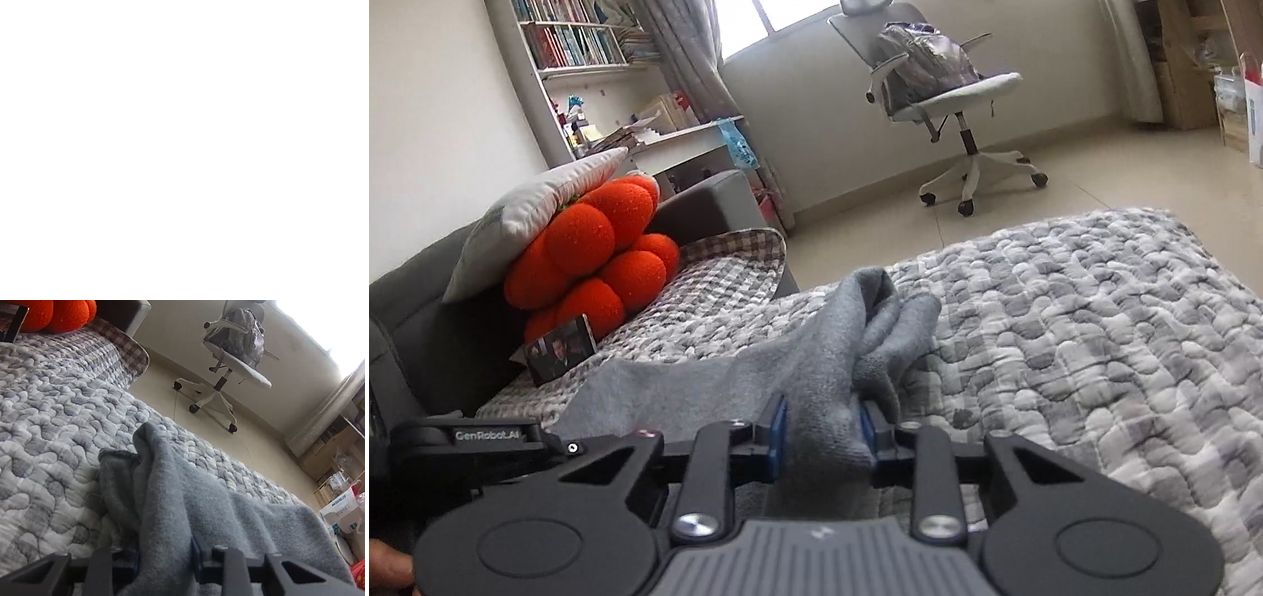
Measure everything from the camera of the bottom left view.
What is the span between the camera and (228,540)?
0.160 metres

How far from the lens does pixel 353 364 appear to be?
2032mm

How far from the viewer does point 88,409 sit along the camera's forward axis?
0.827 ft

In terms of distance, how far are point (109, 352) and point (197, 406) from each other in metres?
1.116

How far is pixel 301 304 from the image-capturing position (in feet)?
6.100

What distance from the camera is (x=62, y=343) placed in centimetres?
41.3

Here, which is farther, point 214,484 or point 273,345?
point 273,345

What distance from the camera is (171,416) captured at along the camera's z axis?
143.7 cm

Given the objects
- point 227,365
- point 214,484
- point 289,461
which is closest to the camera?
point 214,484

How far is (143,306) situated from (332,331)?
2.261 m

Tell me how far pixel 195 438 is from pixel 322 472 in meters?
2.390

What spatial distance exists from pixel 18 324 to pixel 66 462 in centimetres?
32.2

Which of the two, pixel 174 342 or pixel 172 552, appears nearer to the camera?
pixel 172 552

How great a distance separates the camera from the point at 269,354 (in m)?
1.802

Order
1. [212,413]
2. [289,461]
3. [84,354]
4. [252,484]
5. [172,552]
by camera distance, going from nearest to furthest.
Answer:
[172,552] < [252,484] < [84,354] < [212,413] < [289,461]

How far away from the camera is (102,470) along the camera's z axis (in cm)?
18.3

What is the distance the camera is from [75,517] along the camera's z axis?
0.149 meters

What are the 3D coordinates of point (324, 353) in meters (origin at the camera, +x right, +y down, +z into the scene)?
(1.423, -0.990, 2.052)

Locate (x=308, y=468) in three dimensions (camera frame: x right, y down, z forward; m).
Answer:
(1.275, 0.173, 2.254)

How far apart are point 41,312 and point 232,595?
0.499 meters

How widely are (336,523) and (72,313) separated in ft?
6.503

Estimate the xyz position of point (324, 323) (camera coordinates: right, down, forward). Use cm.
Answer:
(141.9, -128.6, 192.9)
